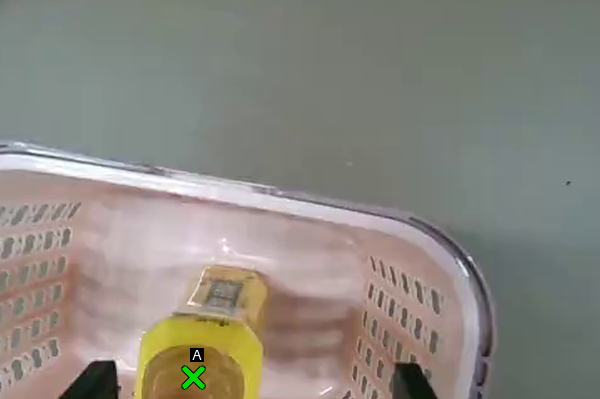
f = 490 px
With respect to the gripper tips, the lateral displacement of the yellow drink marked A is 32 mm to the left.
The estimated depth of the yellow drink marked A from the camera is 209 mm.
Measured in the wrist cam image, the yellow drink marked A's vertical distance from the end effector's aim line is 27 mm down.
